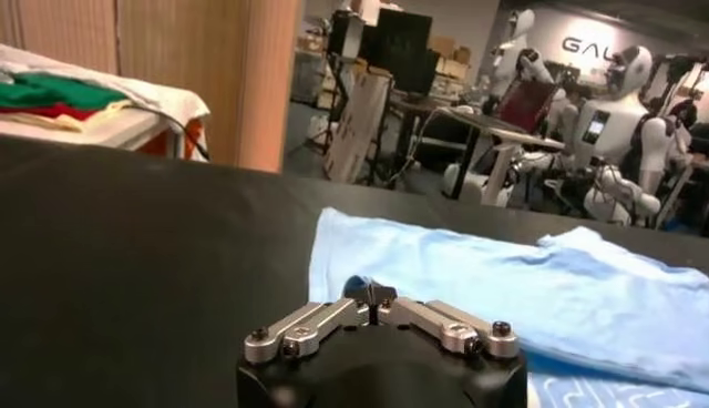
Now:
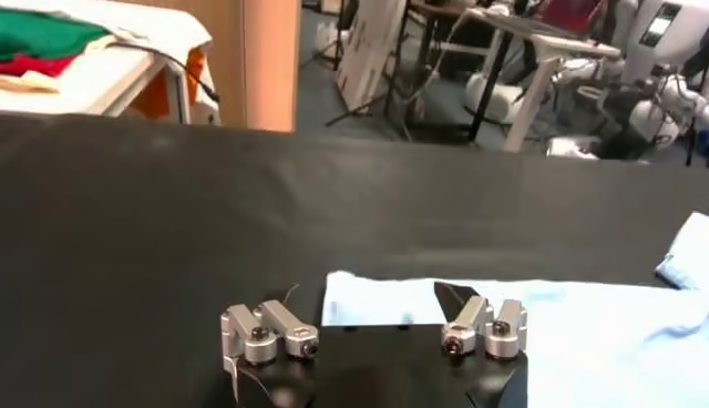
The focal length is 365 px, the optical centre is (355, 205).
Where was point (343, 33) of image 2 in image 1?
[333, 124]
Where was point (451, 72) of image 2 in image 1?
[432, 163]
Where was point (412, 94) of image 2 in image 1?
[391, 177]
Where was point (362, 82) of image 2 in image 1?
[347, 165]
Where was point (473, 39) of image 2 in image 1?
[451, 136]
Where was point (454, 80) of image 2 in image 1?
[434, 170]
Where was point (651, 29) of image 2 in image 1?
[591, 129]
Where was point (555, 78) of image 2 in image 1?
[516, 166]
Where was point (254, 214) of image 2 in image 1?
[217, 213]
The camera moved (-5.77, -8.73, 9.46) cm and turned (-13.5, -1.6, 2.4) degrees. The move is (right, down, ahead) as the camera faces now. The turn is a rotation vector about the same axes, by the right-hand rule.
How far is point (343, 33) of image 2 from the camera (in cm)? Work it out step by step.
Match in image 1: (333, 124)
Lens distortion: small
Corrected for the turn = (333, 124) rotated by (13.5, 1.6, -2.4) degrees = (336, 28)
Parallax in x = 336 − 343 = -7 px, too small to triangulate
Depth by eye ≈ 316.3 cm
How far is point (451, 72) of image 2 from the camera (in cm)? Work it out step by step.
Match in image 1: (432, 163)
Lens distortion: small
Corrected for the turn = (432, 163) rotated by (13.5, 1.6, -2.4) degrees = (444, 67)
Parallax in x = 444 − 451 = -7 px, too small to triangulate
Depth by eye ≈ 361.2 cm
